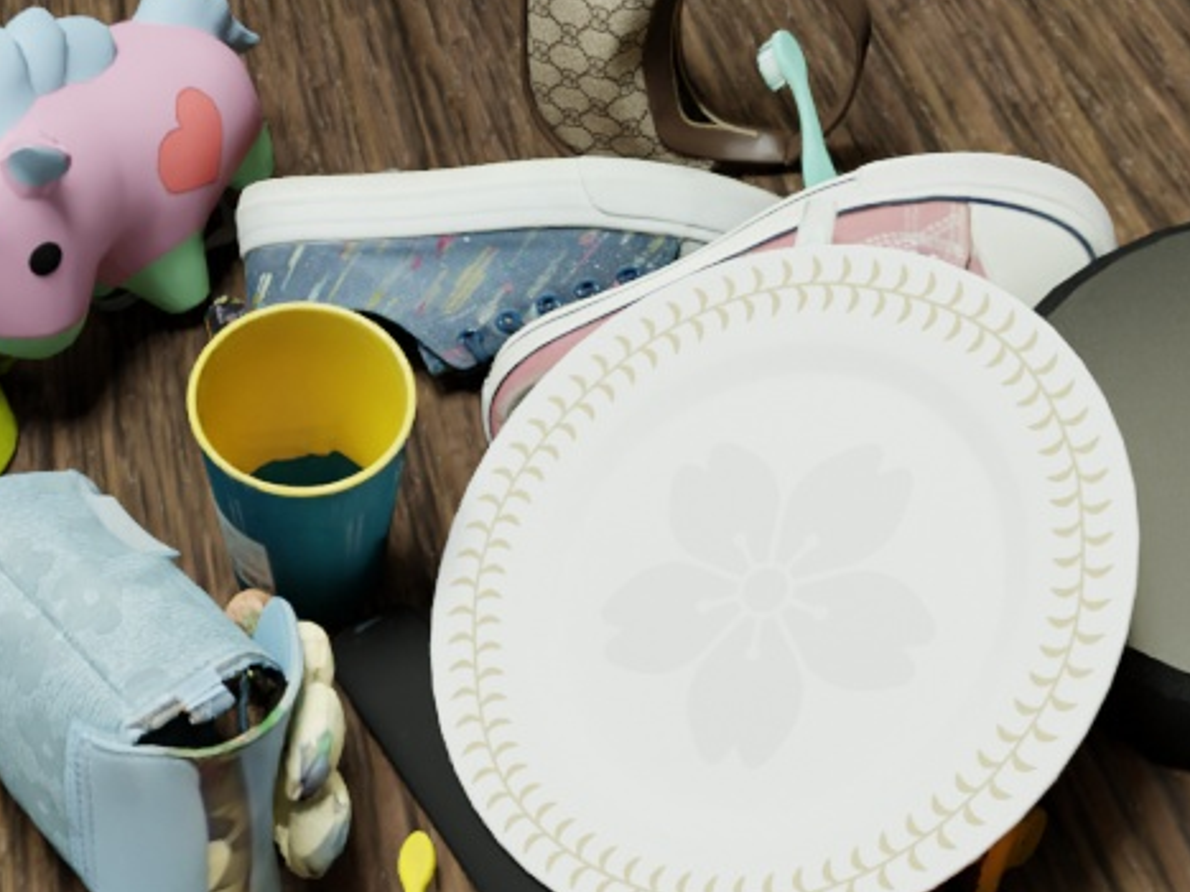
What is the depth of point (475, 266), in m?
0.904
